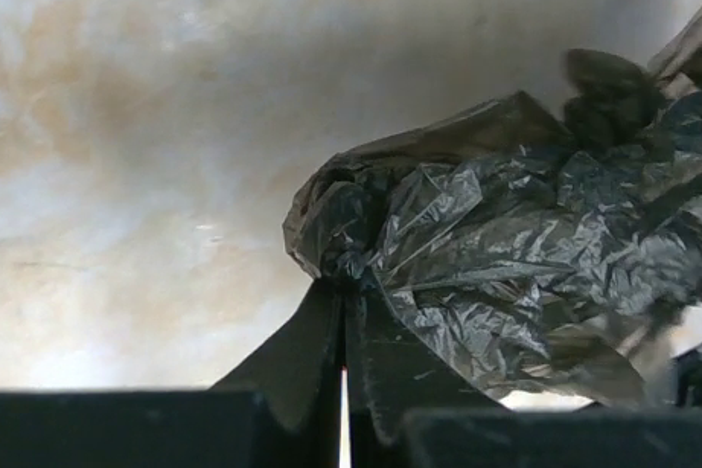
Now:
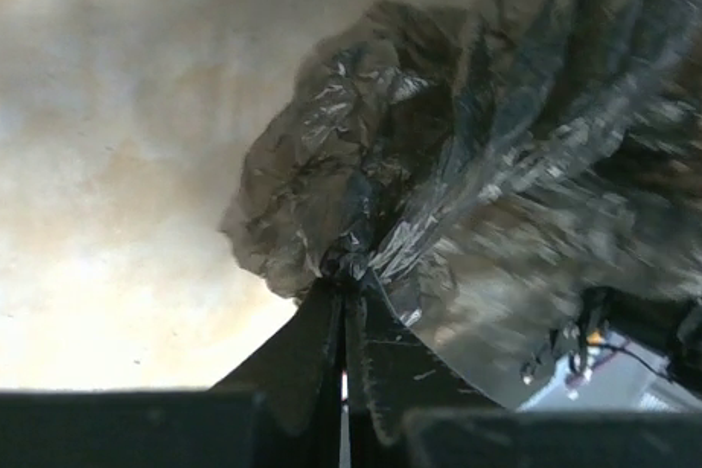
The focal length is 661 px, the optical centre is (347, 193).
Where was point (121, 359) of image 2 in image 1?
hidden
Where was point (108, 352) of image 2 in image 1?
hidden
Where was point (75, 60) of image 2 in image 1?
[186, 166]
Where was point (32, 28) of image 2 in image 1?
[152, 142]
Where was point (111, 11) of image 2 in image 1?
[216, 124]
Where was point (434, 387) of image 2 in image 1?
on the gripper
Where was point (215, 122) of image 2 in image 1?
hidden
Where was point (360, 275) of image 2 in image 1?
on the gripper
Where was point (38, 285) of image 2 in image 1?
[154, 361]
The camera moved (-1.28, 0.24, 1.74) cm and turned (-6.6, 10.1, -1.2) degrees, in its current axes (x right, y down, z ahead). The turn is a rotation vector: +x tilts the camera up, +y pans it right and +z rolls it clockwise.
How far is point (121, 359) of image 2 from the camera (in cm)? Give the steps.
Same point in image 1: hidden, so can't triangulate
Depth by eye ≈ 22.5 cm
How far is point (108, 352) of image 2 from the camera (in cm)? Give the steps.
Same point in image 1: hidden, so can't triangulate
Depth by eye ≈ 22.0 cm
